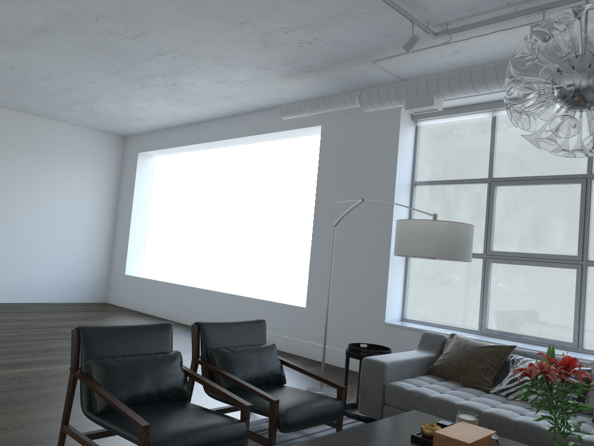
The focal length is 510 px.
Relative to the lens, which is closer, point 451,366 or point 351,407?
point 451,366

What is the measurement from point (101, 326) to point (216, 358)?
79cm

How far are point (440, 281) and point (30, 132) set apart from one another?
38.1 ft

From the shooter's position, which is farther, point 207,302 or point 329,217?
point 207,302

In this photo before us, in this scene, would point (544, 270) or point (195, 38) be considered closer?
point (195, 38)

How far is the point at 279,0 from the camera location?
410 cm

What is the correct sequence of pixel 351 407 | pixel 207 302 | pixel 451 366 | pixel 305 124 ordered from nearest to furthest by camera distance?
pixel 451 366 → pixel 351 407 → pixel 305 124 → pixel 207 302

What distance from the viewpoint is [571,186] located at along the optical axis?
18.1m

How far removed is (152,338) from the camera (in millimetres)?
3281

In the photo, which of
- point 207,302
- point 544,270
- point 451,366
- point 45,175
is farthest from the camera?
point 544,270

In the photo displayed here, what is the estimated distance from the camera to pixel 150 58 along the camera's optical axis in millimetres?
5661

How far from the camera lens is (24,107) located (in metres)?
8.36

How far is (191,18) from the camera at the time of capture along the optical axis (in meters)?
4.56

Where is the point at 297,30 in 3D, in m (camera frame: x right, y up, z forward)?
(0.00, 1.73, 4.62)

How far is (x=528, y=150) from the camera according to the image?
59.2 feet

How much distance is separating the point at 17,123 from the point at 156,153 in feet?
7.56

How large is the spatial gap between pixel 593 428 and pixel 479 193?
583 inches

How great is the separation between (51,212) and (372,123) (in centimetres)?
619

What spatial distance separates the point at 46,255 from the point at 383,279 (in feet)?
21.0

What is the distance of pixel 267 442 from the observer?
2997mm

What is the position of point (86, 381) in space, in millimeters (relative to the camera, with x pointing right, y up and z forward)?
(-1145, -864, 2800)

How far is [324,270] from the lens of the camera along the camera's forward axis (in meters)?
6.18

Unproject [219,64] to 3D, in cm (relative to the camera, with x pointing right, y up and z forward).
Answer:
(-85, 174, 565)
